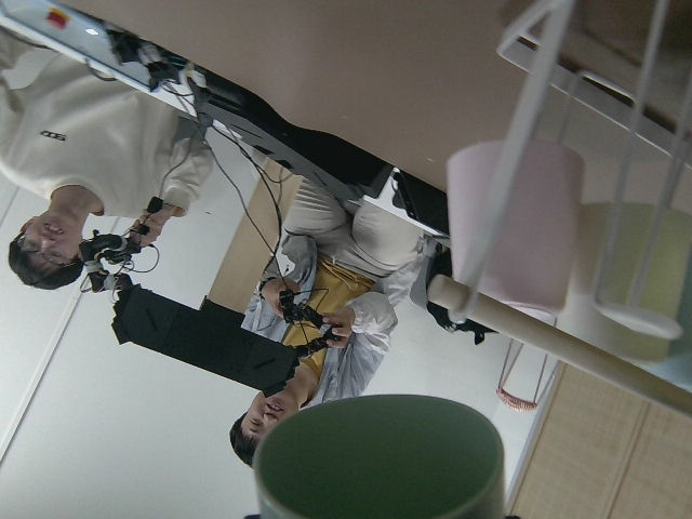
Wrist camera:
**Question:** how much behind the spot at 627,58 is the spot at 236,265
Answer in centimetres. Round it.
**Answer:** about 88 cm

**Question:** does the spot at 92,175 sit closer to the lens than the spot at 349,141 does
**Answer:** no

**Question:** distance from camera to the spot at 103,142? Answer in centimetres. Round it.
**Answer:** about 149 cm

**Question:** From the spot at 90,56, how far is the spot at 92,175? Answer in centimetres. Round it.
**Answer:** about 57 cm

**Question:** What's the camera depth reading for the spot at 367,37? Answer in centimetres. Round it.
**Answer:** about 37 cm

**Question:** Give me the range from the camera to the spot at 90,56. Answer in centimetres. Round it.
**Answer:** about 99 cm

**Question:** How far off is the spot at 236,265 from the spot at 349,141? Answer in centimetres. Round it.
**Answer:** about 63 cm

